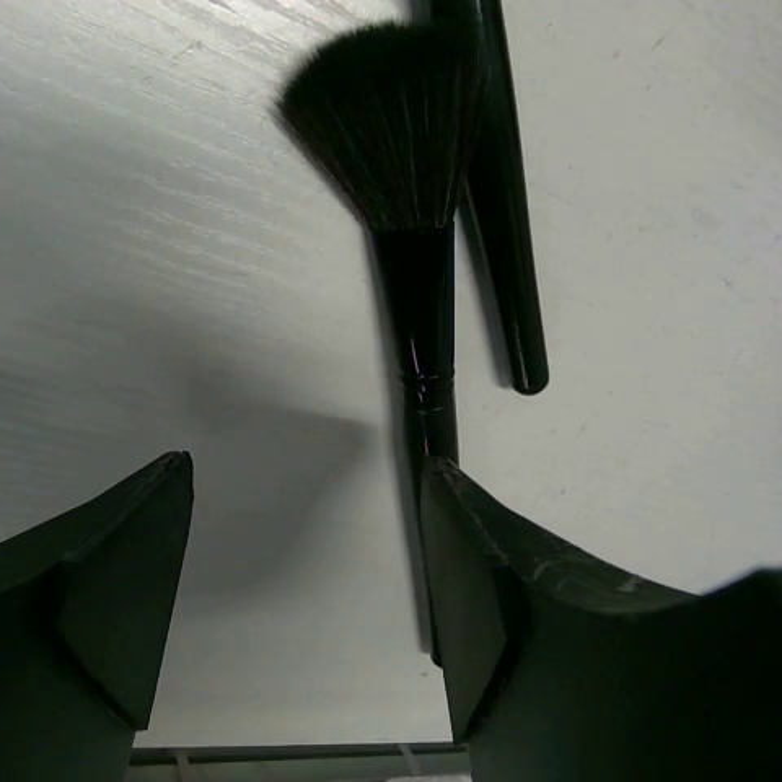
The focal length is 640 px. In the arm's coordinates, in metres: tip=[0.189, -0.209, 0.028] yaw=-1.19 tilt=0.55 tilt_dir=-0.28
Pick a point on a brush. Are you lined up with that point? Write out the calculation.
Brush: pixel (383, 105)
Where the gripper would land: (283, 436)
Offset right in the picture: about 0.018 m
Offset up in the picture: about 0.077 m
Picture right, in the arm's axes = (cos(yaw), sin(yaw)) = (cos(-1.19), sin(-1.19)) = (0.372, -0.928)
Picture up, in the arm's axes = (-sin(yaw), cos(yaw)) = (0.928, 0.372)
Move = offset right * picture right + offset up * picture up = 0.018 * (0.372, -0.928) + 0.077 * (0.928, 0.372) = (0.078, 0.012) m
New position = tip + move = (0.189, -0.209) + (0.078, 0.012) = (0.267, -0.197) m
Distance to move = sqrt(0.078^2 + 0.012^2) = 0.079 m
Lined up (within 0.02 m)? 0.079 >= 0.02, so no
